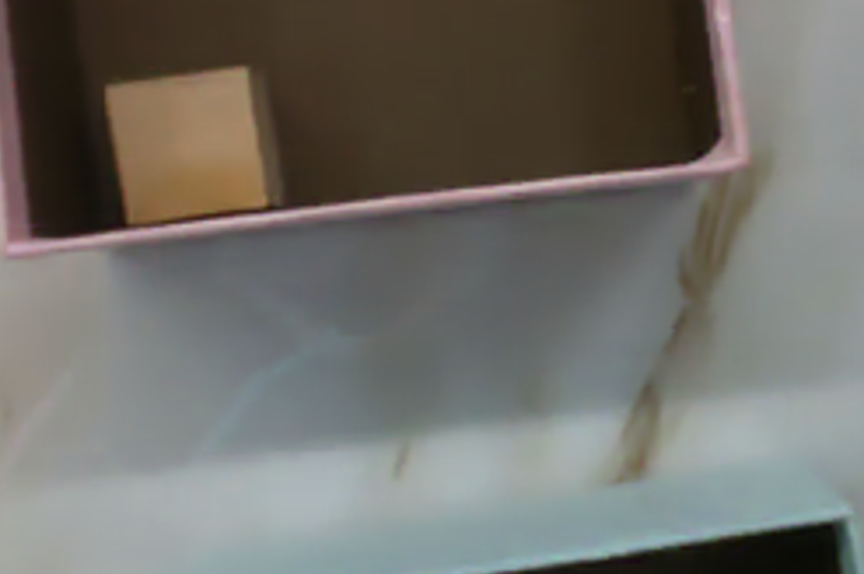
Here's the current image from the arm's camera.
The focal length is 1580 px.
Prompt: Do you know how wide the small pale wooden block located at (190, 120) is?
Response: 3.3 cm.

